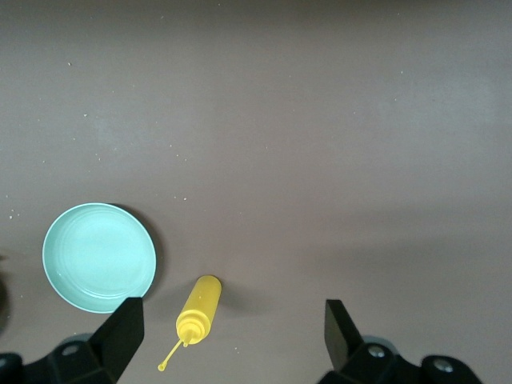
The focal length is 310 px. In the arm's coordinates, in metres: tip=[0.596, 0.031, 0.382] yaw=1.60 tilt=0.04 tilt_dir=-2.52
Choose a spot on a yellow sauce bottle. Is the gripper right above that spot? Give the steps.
Yellow sauce bottle: at (194, 320)
Where the gripper would land: (254, 209)
Offset right in the picture: about -0.081 m
Offset up in the picture: about -0.133 m
Picture right, in the arm's axes = (cos(yaw), sin(yaw)) = (cos(1.60), sin(1.60)) = (-0.029, 1.000)
Picture up, in the arm's axes = (-sin(yaw), cos(yaw)) = (-1.000, -0.029)
Move = offset right * picture right + offset up * picture up = -0.081 * (-0.029, 1.000) + (-0.133) * (-1.000, -0.029) = (0.135, -0.077) m
New position = tip + move = (0.596, 0.031) + (0.135, -0.077) = (0.731, -0.046) m
Distance to move = sqrt(0.135^2 + (-0.077)^2) = 0.155 m
Lined up (within 0.02 m)? 0.155 >= 0.02, so no
